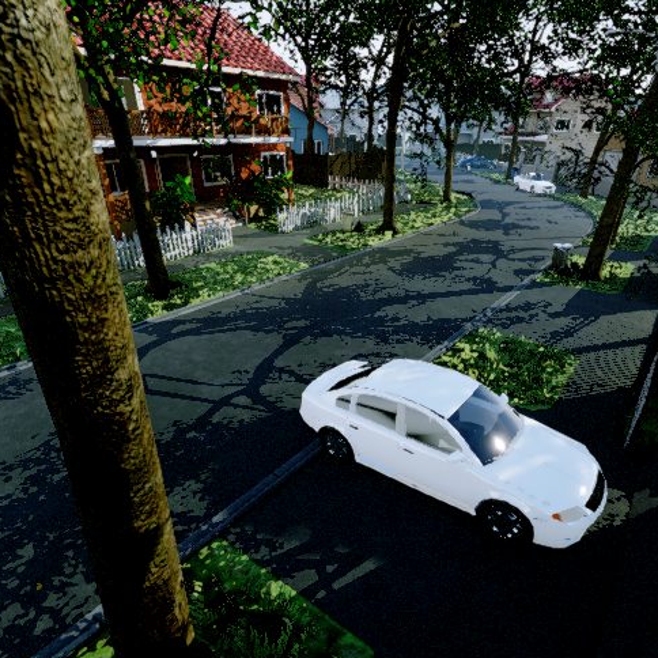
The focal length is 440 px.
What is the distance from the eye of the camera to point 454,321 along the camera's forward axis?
477 inches

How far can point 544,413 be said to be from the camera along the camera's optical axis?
25.7 ft

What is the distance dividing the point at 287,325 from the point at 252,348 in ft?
5.04

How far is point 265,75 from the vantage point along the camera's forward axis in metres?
24.1

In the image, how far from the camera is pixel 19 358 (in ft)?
33.7

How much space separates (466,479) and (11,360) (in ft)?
33.3

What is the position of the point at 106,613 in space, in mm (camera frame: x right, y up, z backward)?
(-1404, -1812, -2743)

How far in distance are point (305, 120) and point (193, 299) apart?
34825 mm

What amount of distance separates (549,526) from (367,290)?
10.3m

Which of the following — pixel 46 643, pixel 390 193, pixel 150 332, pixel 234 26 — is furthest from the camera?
pixel 234 26

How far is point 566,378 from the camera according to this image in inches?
354

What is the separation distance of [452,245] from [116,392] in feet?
63.5

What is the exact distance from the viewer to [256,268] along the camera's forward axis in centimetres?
1637

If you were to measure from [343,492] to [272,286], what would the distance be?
9.59 m

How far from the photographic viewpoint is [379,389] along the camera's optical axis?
20.6 ft

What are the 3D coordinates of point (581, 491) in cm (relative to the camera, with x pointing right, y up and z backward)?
(309, -199, -496)

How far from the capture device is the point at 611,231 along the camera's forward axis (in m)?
14.4

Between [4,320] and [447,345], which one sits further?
[4,320]

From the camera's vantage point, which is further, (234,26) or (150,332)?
(234,26)

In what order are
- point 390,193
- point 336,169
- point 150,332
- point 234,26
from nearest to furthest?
point 150,332, point 390,193, point 234,26, point 336,169

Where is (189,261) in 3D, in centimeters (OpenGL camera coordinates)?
(-510, 244, -1687)

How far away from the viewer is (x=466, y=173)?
49.4 m

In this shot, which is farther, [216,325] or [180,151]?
[180,151]
